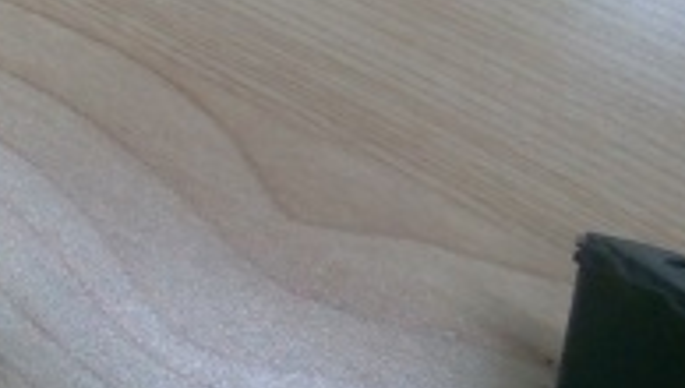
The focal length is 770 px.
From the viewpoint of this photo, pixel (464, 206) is 12.3 cm away.
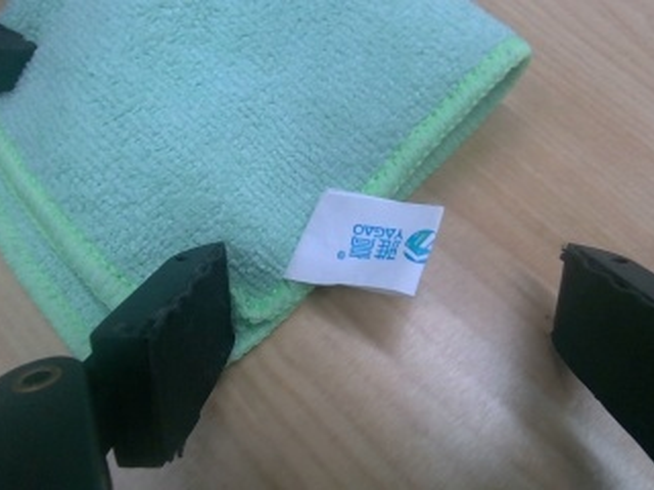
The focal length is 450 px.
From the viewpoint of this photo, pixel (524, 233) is 11.0 cm away.
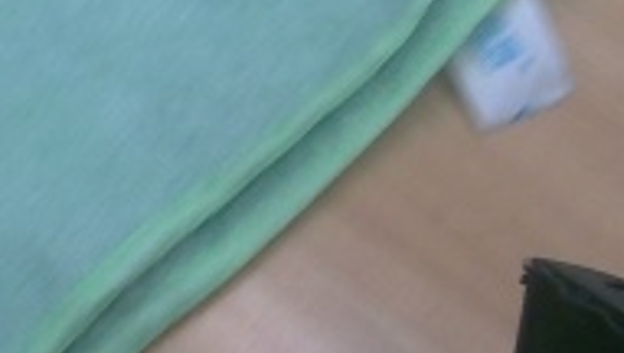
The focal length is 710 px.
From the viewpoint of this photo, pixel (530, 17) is 16.2 cm away.
